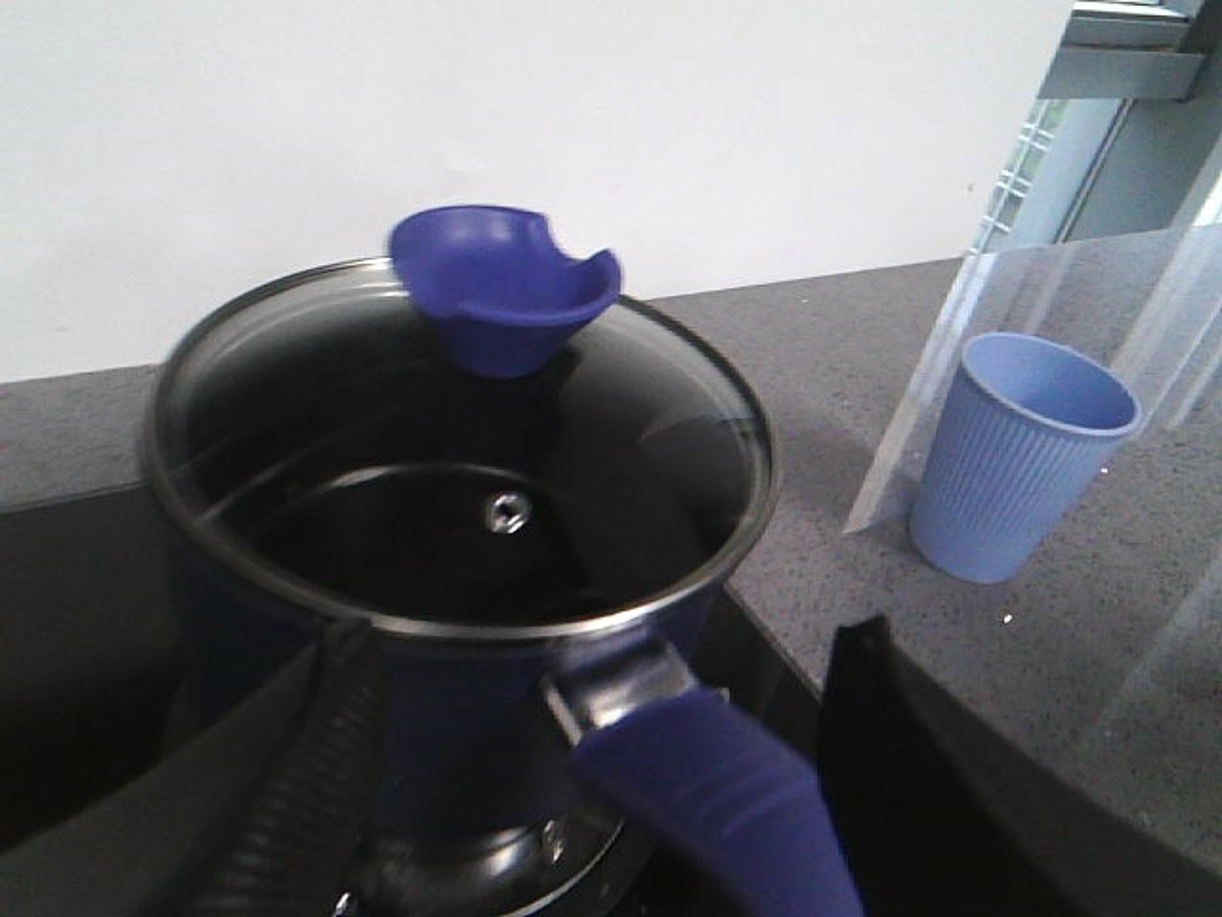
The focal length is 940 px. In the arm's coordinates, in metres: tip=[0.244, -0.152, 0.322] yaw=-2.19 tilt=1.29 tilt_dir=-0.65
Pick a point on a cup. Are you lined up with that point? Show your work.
Cup: pixel (986, 488)
Spot straight below the gripper: below the picture
Error right in the picture ≈ 0.200 m
Error up in the picture ≈ 0.254 m
Picture right, in the arm's axes = (cos(yaw), sin(yaw)) = (cos(-2.19), sin(-2.19)) = (-0.580, -0.814)
Picture up, in the arm's axes = (-sin(yaw), cos(yaw)) = (0.814, -0.580)
Move = error right · picture right + error up · picture up = 0.200 · (-0.580, -0.814) + 0.254 · (0.814, -0.580) = (0.091, -0.310) m
Target = tip + move = (0.244, -0.152) + (0.091, -0.310) = (0.335, -0.462) m
Length of the move = √(0.091² + (-0.310)²) = 0.323 m
Lined up (within 0.02 m)? 0.323 ≥ 0.02, so no
